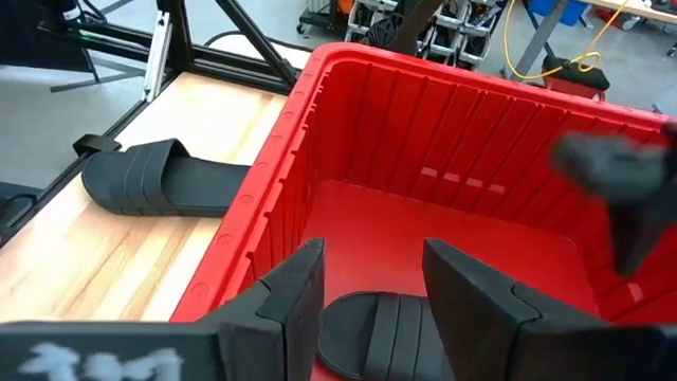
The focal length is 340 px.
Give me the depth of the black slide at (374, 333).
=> About 0.334 metres.
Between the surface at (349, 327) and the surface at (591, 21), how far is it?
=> About 4.569 metres.
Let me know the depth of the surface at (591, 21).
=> About 3.551 metres.
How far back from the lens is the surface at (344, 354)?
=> About 0.339 metres.
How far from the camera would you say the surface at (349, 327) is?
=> About 0.355 metres.
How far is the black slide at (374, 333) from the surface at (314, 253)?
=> About 0.274 metres.
